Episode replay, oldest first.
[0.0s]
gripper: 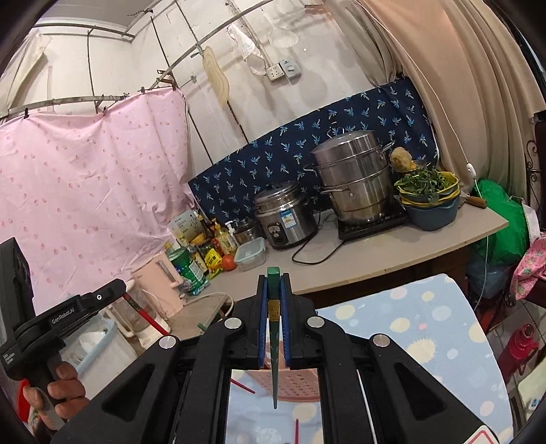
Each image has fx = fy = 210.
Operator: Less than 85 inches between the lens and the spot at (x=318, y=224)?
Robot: yes
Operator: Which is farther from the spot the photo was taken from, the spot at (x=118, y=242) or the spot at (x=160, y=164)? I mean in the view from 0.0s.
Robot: the spot at (x=160, y=164)
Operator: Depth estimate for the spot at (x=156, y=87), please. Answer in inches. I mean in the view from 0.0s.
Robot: roughly 38.0 inches
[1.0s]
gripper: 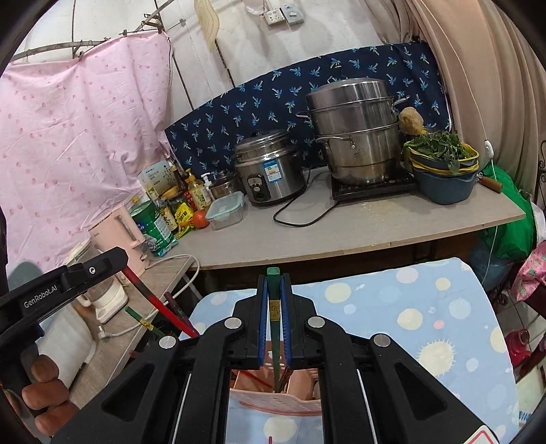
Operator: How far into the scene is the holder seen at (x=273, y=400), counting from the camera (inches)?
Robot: roughly 6.8 inches
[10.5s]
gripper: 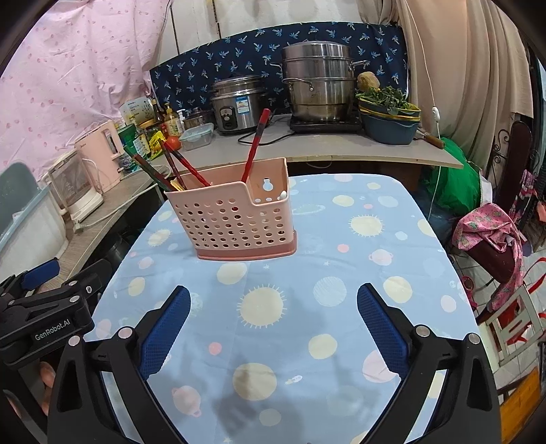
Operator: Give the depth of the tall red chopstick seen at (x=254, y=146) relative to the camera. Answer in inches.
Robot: roughly 10.5 inches
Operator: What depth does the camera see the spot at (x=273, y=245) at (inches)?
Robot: roughly 13.3 inches
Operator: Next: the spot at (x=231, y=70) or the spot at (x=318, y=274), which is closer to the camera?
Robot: the spot at (x=318, y=274)
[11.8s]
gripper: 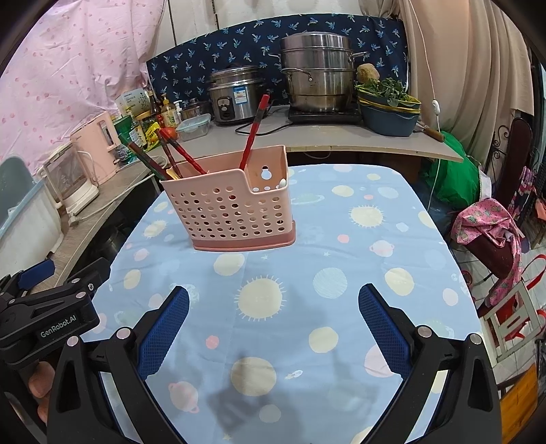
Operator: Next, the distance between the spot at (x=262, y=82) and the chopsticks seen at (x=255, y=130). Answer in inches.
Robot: roughly 27.9 inches
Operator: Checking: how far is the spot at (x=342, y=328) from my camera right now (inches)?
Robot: roughly 8.9 inches
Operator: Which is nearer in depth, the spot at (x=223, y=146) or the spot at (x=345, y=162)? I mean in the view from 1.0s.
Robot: the spot at (x=345, y=162)
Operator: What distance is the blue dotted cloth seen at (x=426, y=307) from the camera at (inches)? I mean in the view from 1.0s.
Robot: roughly 11.3 inches
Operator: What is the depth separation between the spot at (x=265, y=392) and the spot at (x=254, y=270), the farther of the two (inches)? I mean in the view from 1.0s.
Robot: roughly 19.3 inches
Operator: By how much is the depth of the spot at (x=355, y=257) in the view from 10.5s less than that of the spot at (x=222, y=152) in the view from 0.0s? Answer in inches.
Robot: 36.6 inches
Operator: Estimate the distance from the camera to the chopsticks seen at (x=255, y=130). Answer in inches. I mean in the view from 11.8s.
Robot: roughly 9.9 inches
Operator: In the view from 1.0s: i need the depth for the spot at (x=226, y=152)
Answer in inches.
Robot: roughly 40.8 inches
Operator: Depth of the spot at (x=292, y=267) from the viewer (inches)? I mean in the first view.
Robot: roughly 30.8 inches
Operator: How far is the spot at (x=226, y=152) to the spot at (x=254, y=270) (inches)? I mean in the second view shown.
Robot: roughly 27.1 inches
